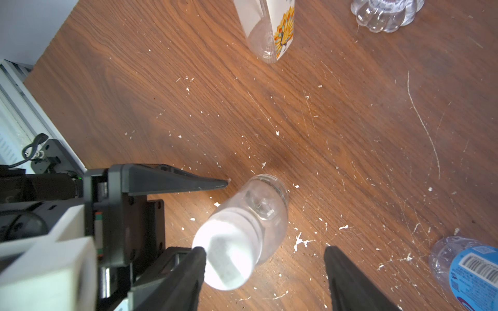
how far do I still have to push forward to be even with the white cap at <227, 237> 1.0 centimetres from the fingertips.
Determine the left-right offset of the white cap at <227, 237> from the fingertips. Maybe 1.9 centimetres left.
